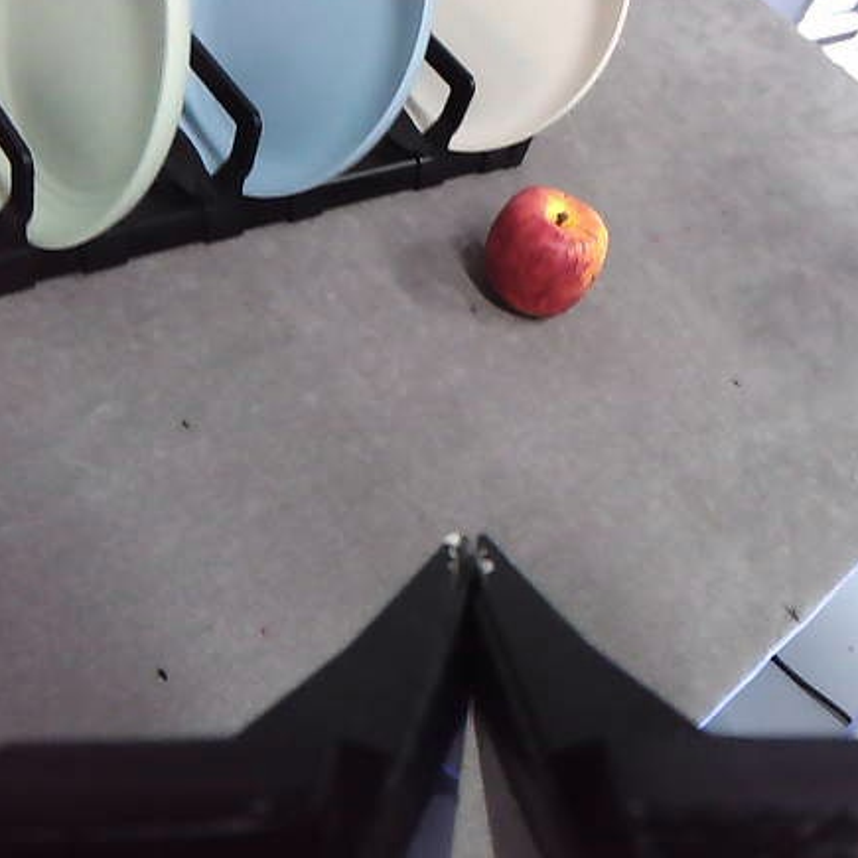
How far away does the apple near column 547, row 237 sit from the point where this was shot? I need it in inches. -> Around 20.2 in.
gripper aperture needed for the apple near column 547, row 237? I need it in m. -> Around 0.068 m.
